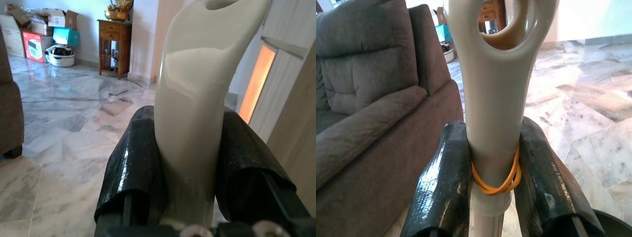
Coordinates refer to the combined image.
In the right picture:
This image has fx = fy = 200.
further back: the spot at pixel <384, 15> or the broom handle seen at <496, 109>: the spot at pixel <384, 15>
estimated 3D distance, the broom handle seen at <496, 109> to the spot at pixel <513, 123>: 0.9cm
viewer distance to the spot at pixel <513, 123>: 6.8cm
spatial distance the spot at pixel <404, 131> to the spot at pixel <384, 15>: 46.6cm
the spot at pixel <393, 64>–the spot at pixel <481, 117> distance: 86.4cm
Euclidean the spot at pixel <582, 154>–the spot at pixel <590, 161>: 5.1cm
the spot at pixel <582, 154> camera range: 102.5cm
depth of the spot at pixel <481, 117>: 6.5cm
